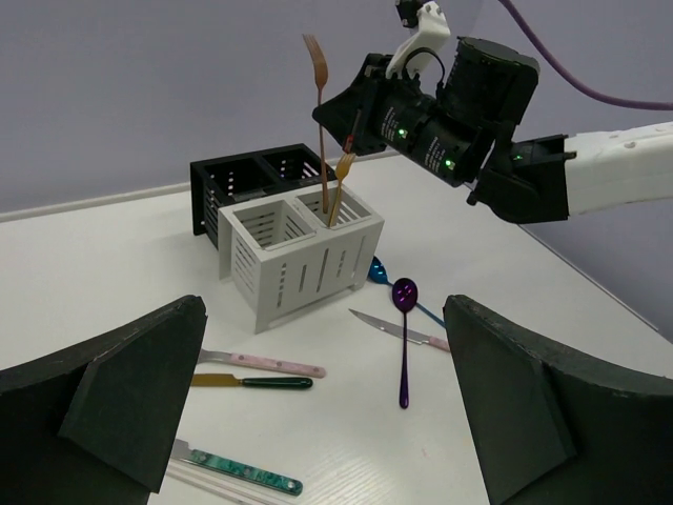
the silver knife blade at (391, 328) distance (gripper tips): 0.45 m
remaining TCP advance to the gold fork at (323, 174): 0.37 m
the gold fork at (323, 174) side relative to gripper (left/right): left
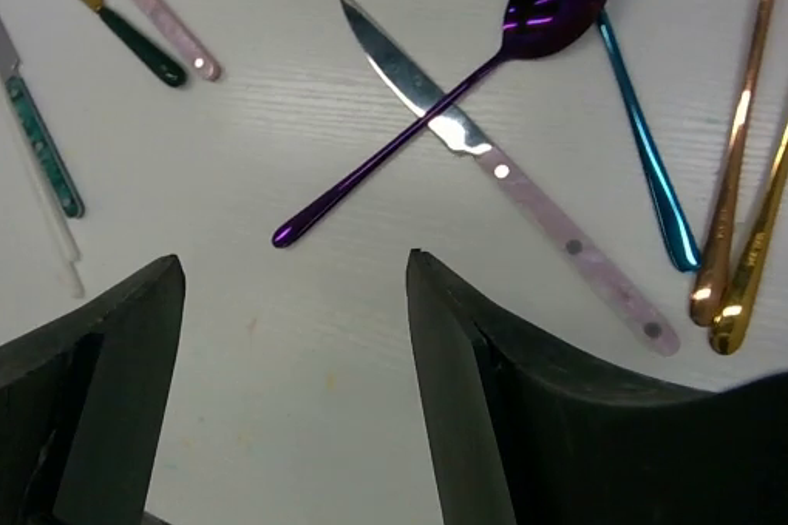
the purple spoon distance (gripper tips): 0.18 m
